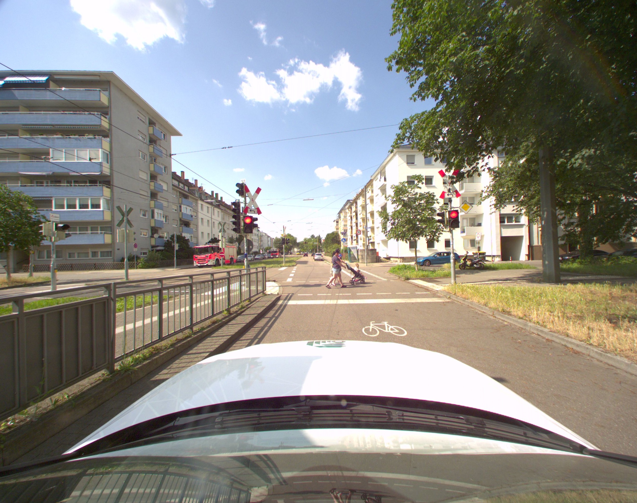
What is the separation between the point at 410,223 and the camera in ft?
48.4

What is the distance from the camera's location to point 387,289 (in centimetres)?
912

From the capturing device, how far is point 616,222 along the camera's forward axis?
9653 millimetres

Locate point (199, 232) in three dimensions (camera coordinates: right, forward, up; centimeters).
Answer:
(-2743, 5284, 375)

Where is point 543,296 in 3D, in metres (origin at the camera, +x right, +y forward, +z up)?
(5.62, 6.07, -1.16)

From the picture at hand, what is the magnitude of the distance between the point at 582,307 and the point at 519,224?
29.9m

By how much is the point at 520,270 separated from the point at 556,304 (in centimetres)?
1136

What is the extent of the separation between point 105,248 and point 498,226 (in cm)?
4730

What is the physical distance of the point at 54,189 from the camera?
88.6 feet

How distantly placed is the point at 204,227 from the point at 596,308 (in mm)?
60981

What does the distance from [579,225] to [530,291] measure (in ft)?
26.8

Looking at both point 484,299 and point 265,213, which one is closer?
point 484,299

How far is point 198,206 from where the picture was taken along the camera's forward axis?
53.1 m

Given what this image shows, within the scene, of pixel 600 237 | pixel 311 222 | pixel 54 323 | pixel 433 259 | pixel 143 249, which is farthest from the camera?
pixel 311 222

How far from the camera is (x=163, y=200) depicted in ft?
127

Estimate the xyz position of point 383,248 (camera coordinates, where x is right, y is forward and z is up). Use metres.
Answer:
(9.81, 38.92, 0.29)

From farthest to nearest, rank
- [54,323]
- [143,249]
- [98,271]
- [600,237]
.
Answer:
[143,249] > [98,271] > [600,237] > [54,323]

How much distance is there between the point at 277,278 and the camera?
14.2 m

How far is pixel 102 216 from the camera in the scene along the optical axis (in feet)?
89.4

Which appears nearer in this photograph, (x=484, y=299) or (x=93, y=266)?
(x=484, y=299)

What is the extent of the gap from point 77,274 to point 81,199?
905cm

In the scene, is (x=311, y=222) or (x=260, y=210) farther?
(x=311, y=222)

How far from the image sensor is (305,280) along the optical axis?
1310cm
